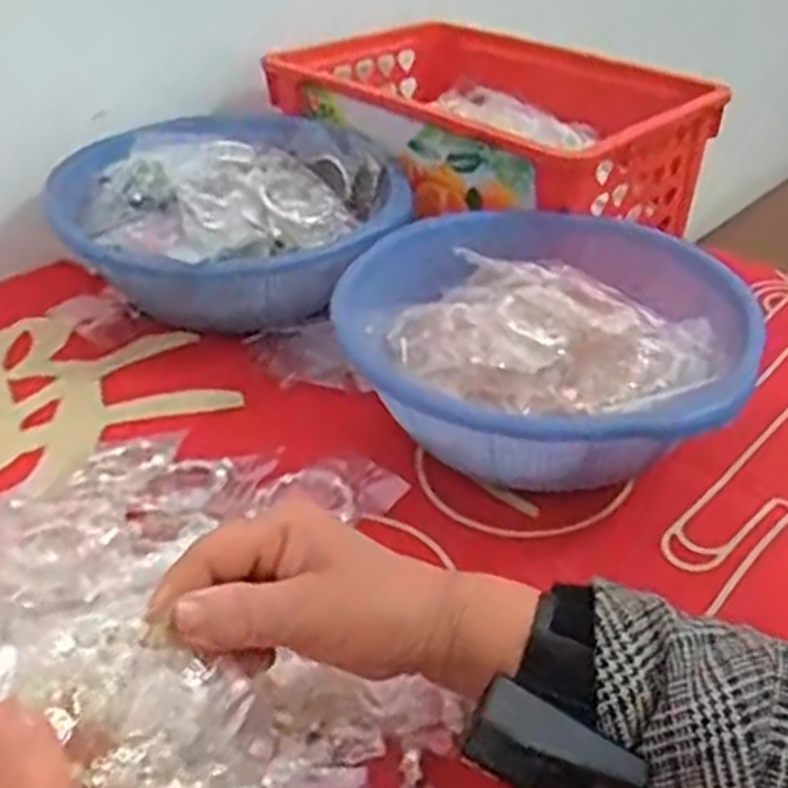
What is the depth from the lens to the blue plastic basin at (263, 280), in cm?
70.7
